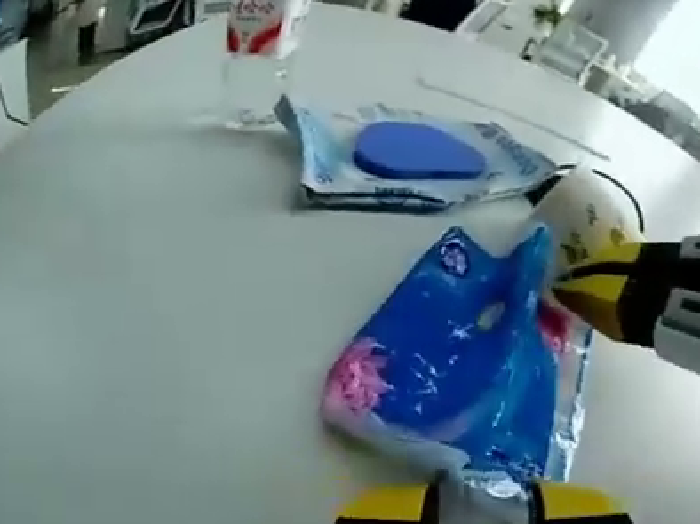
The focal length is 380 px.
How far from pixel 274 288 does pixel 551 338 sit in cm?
14.2

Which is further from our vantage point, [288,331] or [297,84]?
[297,84]

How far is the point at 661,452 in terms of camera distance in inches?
5.24

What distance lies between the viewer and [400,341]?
0.15 meters

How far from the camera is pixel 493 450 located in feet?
0.38

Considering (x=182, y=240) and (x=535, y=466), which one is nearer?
(x=535, y=466)

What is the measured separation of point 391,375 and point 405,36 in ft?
2.40

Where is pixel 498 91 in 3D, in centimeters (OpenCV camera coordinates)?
(20.6, -27.4, 51.3)

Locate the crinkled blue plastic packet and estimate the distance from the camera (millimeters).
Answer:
[462, 366], 143 millimeters

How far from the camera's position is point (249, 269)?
0.19m

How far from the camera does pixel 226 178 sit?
237mm

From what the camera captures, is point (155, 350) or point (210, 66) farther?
point (210, 66)

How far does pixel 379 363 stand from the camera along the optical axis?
0.472 feet

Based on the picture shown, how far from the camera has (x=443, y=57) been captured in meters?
0.59

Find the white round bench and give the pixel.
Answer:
[98,331]

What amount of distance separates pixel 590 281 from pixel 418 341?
89mm

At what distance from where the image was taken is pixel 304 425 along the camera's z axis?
0.14 metres

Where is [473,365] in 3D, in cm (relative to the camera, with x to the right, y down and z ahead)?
(4.9, 4.2, 14.2)

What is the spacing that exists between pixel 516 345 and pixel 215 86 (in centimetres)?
37.0
